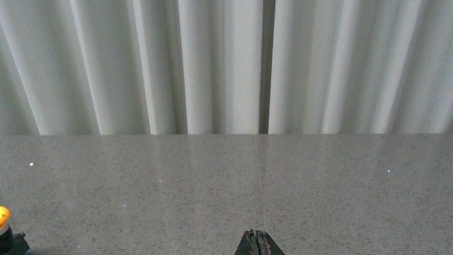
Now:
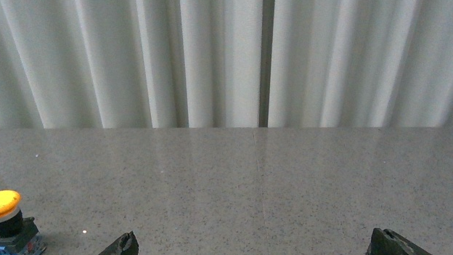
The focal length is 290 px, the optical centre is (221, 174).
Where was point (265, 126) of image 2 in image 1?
[265, 132]
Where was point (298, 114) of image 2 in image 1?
[299, 120]
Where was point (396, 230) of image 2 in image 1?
[403, 245]
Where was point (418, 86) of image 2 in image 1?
[421, 92]
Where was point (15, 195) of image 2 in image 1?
[4, 211]
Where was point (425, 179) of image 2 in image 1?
[431, 189]
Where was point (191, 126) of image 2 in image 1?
[190, 133]
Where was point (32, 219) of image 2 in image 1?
[22, 235]
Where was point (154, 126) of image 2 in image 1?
[152, 132]
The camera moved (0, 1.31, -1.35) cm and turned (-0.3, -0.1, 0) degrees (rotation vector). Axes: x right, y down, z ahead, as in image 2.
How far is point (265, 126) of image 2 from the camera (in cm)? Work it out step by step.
In image 1: (265, 132)
Lens distortion: small
With the camera's turn undone = (265, 132) rotated by (0.3, 0.1, 0) degrees = (266, 130)
Disparity in y = 130 - 126 = 4 px, too small to triangulate
Estimated depth ≈ 68.1 cm
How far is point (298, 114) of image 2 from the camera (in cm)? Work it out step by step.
In image 1: (299, 120)
Lens distortion: small
With the camera's turn undone = (299, 120) rotated by (0.3, 0.1, 0) degrees = (300, 118)
Disparity in y = 118 - 114 = 4 px, too small to triangulate
Estimated depth ≈ 67.3 cm
